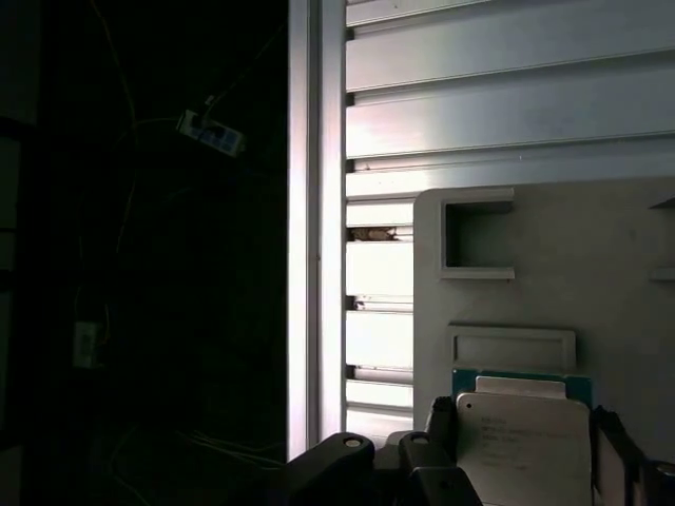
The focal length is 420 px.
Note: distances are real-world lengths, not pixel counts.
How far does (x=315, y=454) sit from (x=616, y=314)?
14.5 cm

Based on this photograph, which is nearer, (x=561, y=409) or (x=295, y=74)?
(x=561, y=409)

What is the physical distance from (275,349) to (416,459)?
1027mm

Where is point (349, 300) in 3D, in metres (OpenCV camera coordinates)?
(0.008, 0.022, 0.233)

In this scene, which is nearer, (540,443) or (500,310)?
(540,443)

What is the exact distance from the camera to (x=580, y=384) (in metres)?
0.15

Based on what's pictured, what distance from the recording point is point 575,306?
0.18 metres

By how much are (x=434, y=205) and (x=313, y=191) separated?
6.8 centimetres

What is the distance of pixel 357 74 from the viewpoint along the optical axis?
230 millimetres

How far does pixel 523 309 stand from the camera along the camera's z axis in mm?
193

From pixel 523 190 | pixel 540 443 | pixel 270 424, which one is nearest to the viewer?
pixel 540 443

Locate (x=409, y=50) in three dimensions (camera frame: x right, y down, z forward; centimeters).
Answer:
(3.9, -11.1, 21.9)

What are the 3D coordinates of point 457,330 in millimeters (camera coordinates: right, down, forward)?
(58, 33, 198)

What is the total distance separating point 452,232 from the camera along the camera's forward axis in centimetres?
19.4

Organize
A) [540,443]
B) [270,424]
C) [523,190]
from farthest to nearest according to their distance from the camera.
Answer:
[270,424] → [523,190] → [540,443]

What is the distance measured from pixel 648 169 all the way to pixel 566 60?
0.200ft

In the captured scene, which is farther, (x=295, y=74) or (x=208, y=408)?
(x=208, y=408)

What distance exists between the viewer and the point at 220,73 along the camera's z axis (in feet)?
3.85

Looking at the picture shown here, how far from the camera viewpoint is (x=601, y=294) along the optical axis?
0.594 ft

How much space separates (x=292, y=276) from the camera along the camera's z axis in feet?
0.78

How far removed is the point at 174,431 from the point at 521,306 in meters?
1.27

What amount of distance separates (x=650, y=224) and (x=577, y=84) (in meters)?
0.07

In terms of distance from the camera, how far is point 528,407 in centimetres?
13.9
